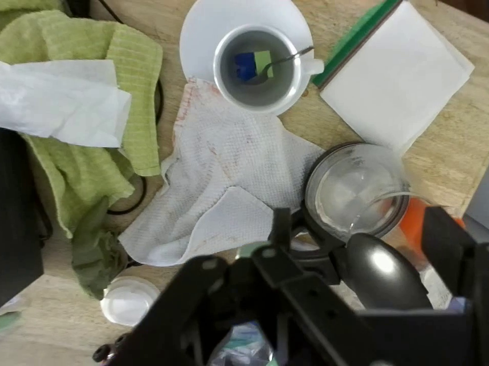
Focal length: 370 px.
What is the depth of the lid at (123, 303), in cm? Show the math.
Real size ≈ 8.5 cm
Opposite edges: (111, 322), (141, 278)
Apparent size = √((141 − 111)² + (322 − 278)²) = 53 px
Depth = focal length × real size / apparent size = 370 × 8.5 / 53 = 59.3 cm
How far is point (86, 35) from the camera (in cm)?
42.9
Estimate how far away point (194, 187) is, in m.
0.501
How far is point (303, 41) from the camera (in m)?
0.485
